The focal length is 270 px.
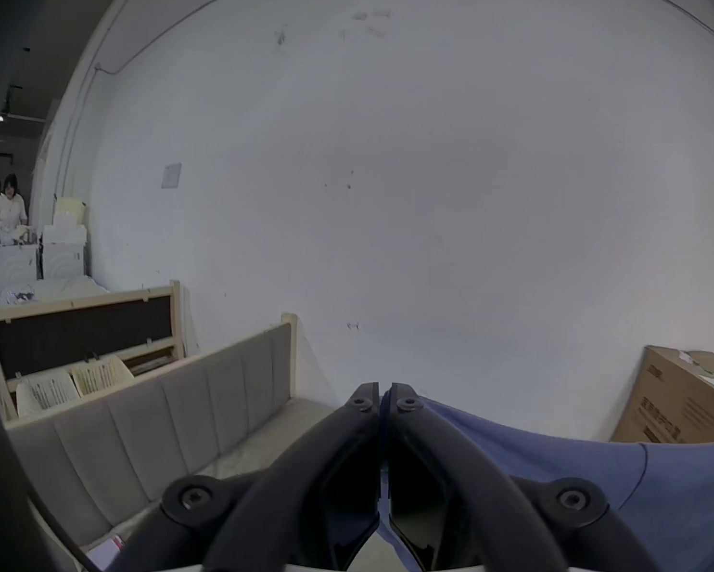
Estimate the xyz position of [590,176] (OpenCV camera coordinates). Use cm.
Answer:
(84.4, -38.9, 69.1)

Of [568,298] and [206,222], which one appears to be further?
[206,222]

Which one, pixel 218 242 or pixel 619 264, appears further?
pixel 218 242

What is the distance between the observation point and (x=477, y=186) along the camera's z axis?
857 millimetres

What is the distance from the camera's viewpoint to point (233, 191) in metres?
1.234

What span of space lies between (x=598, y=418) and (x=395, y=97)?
5.295 ft

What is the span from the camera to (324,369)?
116.6 cm

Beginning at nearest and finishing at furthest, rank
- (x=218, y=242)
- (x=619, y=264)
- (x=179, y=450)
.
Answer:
(x=179, y=450) → (x=619, y=264) → (x=218, y=242)

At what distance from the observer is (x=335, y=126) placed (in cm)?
101.3

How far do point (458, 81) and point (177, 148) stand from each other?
5.480 ft

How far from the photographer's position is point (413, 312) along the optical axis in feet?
3.278

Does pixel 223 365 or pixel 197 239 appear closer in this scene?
pixel 223 365

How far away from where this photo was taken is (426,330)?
38.97 inches

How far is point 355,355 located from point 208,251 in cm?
94.8

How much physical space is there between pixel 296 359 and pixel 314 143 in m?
0.952

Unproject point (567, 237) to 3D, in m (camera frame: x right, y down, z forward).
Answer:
(0.740, -0.162, 0.763)

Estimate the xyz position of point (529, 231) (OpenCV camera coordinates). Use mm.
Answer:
(602, -184, 813)

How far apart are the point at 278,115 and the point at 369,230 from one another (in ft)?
2.421

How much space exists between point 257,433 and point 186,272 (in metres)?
1.017

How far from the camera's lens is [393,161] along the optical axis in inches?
37.38

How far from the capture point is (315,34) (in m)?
0.984

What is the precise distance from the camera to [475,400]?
952mm

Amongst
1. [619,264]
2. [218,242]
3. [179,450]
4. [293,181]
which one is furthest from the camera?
[218,242]
